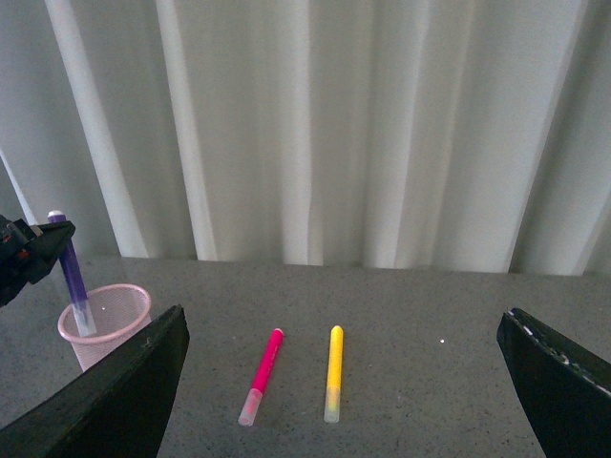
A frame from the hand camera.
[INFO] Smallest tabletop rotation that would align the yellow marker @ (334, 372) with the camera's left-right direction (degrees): 83 degrees
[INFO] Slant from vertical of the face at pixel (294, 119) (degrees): 2 degrees
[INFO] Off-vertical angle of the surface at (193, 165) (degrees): 4 degrees
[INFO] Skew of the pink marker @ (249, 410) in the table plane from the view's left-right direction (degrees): 78 degrees
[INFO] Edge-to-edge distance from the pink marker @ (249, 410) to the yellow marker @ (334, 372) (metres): 0.061 m
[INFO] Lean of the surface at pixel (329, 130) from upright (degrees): 1 degree
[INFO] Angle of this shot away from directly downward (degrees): 62 degrees
